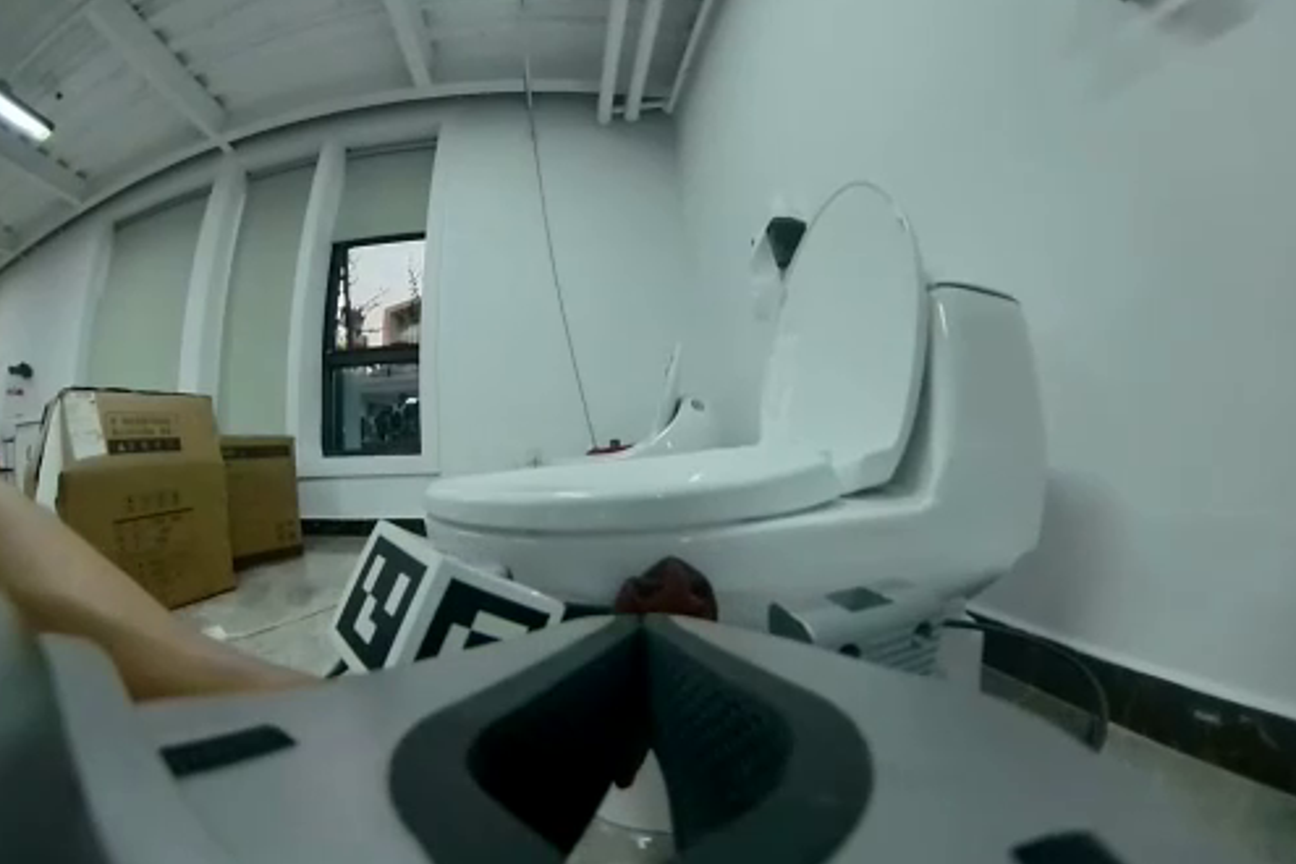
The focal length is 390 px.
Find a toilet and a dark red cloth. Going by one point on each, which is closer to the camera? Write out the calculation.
Toilet: at (896, 464), depth ≈ 36.6 cm
Dark red cloth: at (674, 590), depth ≈ 26.0 cm
Compare the depths: 26.0 < 36.6
Answer: dark red cloth
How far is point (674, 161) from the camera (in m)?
2.31
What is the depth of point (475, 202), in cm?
214.5
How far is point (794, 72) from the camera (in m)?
0.99
